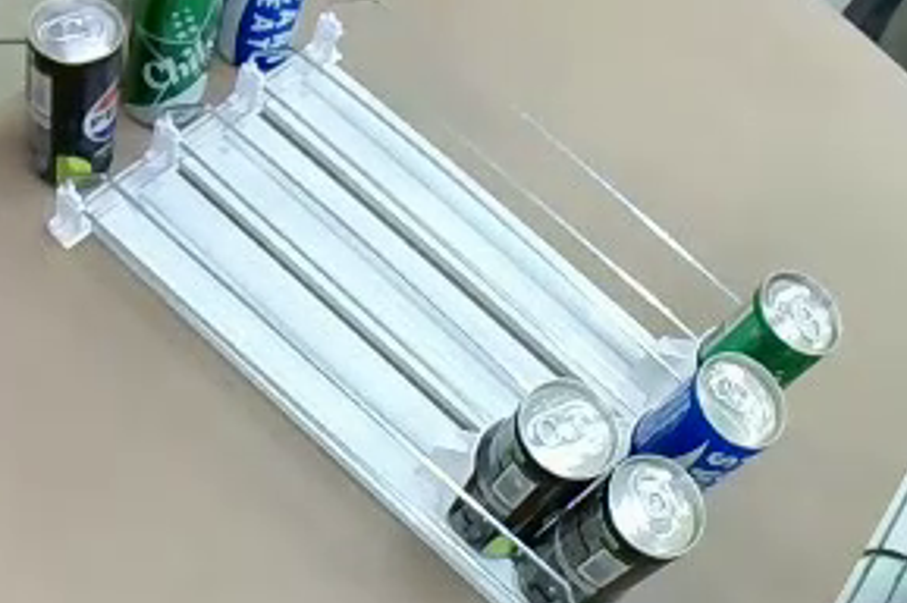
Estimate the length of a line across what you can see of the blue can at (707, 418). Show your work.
True size ≈ 4.8 cm
Endpoints: (680, 390), (747, 461)
Size in the image = √((747 − 680)² + (461 − 390)²) = 98 px
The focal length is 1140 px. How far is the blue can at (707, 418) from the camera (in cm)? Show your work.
Depth = focal length × true size ÷ size in the image = 1140 × 4.8 ÷ 98 = 55.8 cm
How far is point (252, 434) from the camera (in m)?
0.621
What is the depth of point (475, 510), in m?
0.585
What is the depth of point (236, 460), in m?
0.613
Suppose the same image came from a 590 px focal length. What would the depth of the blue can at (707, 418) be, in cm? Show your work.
Depth = focal length × true size ÷ size in the image = 590 × 4.8 ÷ 98 = 28.9 cm
